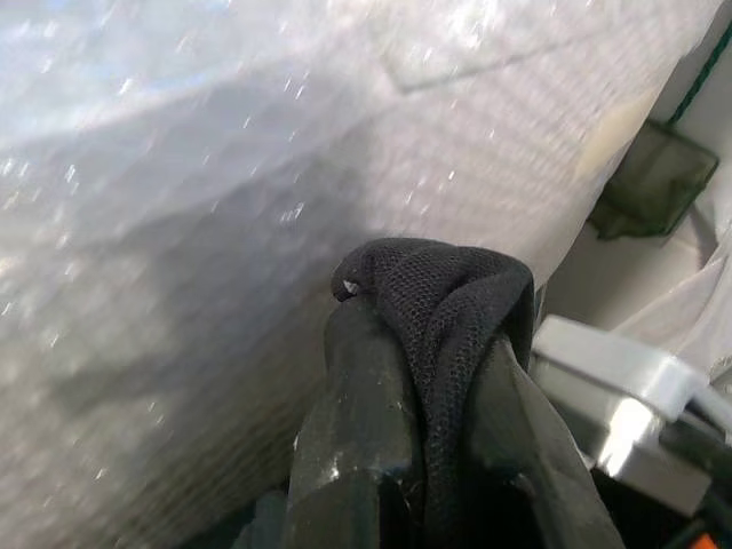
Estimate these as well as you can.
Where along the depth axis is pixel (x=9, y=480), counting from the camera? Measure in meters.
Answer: 0.111 m
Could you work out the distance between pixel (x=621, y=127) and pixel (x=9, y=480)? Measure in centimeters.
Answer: 26.7 cm
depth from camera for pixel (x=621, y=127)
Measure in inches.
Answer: 8.9 in
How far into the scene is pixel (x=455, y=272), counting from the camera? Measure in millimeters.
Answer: 79 mm
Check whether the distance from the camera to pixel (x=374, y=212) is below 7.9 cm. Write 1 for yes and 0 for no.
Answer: 0
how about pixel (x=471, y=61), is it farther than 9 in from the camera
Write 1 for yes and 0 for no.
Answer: 0
